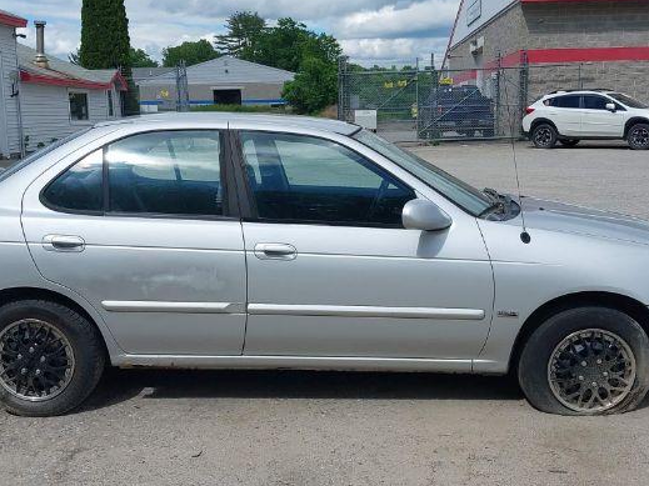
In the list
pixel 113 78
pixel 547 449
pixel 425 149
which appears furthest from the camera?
pixel 113 78

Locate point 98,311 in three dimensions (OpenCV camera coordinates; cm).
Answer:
(-114, 35, 445)

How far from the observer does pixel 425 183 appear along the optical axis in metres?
4.56

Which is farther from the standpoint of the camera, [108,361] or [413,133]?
[413,133]

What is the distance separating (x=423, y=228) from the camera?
14.1 feet

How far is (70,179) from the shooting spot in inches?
179

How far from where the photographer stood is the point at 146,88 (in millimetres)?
68894

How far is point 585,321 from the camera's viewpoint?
4.35m

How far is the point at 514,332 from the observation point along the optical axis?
4.41 metres

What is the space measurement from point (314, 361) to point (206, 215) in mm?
926

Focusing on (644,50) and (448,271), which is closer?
(448,271)

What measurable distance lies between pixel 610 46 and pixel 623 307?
2797 centimetres

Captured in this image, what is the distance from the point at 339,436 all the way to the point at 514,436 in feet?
2.76

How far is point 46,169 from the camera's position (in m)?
4.59

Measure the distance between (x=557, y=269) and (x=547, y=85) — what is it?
89.2 feet

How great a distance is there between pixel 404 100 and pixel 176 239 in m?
27.1

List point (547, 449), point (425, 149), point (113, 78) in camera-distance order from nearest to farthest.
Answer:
1. point (547, 449)
2. point (425, 149)
3. point (113, 78)

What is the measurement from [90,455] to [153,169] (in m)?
1.46

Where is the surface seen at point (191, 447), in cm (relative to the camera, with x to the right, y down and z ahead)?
(-62, 96, 416)

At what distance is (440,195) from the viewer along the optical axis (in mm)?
4523

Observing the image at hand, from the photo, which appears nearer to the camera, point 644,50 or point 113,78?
point 644,50

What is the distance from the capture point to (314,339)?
4445 mm
